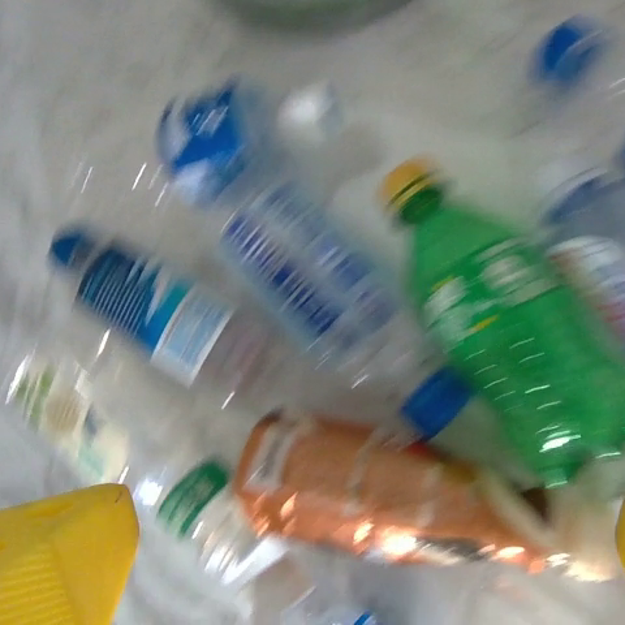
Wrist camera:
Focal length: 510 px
From one end to the other, the green plastic bottle is roughly 15.9 cm.
The real width of the green plastic bottle is roughly 5.6 cm.
From the viewpoint of this photo, the green plastic bottle is 19.9 cm away.
